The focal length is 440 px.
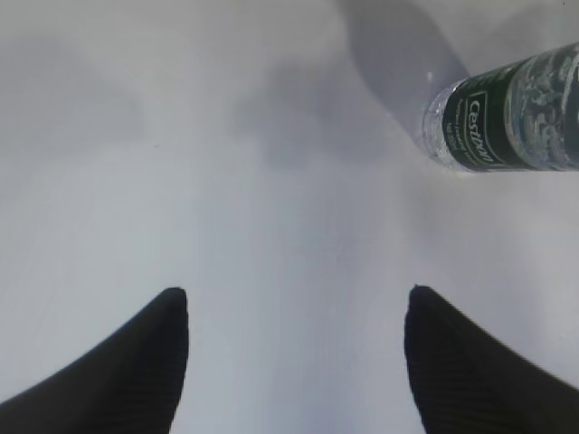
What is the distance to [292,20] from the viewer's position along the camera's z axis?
0.27m

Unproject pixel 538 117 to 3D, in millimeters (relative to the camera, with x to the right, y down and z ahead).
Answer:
(112, -38, 203)

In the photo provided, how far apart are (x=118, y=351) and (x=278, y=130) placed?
0.20 m

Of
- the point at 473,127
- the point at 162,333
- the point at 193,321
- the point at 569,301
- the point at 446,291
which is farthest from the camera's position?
the point at 569,301

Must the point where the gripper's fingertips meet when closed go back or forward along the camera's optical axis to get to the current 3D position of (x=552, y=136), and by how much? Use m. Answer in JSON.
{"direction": "forward", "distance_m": 0.078}

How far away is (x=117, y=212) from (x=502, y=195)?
0.837ft

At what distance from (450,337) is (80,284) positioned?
0.22 m

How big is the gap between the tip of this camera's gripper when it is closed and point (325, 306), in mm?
171

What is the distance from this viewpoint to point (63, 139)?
0.25m

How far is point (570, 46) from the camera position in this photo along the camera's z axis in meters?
0.20

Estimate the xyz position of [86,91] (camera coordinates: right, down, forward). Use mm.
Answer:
(-112, -61, 248)

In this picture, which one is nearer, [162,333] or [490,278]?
[162,333]

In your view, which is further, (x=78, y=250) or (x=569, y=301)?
(x=569, y=301)

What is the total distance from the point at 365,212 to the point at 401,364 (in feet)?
0.35

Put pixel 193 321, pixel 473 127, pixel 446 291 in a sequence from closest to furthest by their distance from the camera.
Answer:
pixel 473 127
pixel 193 321
pixel 446 291

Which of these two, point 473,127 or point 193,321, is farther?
point 193,321

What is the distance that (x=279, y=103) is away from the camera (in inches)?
10.76

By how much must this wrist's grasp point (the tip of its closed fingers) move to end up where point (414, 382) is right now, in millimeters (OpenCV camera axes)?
(29, 13, -8)

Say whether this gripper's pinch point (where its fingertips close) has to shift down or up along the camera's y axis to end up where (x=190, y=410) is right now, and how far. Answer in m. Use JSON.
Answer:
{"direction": "down", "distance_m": 0.093}

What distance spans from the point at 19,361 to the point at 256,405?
0.452 ft

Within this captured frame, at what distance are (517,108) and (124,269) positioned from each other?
0.22 meters

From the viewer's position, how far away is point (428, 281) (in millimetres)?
304

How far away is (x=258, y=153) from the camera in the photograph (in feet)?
0.89

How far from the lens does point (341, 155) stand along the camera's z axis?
285mm

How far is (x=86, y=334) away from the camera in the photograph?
0.25 meters

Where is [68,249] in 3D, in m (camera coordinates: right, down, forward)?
(-0.123, 0.026, 0.250)

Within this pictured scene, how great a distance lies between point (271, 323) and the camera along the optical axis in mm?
279
